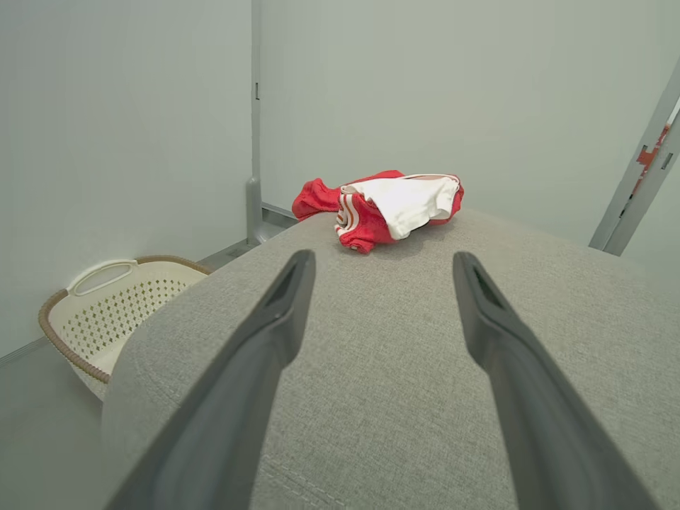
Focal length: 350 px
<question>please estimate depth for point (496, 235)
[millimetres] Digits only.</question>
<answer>459</answer>
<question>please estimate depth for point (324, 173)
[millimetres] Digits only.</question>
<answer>1026</answer>
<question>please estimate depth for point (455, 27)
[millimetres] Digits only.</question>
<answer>716</answer>
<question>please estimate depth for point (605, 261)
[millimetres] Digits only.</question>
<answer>434</answer>
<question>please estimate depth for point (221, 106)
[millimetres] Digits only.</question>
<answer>717</answer>
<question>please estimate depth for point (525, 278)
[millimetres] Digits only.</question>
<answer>367</answer>
